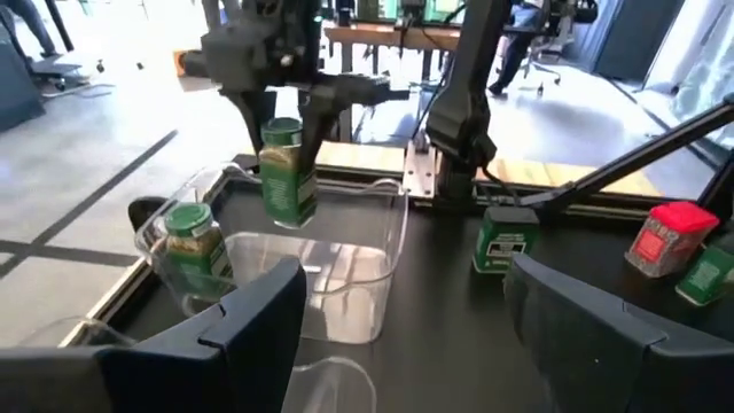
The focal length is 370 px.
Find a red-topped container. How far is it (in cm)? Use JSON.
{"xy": [679, 224], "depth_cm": 43.0}
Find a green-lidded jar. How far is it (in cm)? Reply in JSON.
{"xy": [289, 179], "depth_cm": 34.5}
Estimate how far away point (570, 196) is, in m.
0.53
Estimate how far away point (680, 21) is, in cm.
317.3
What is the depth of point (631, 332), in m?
0.06
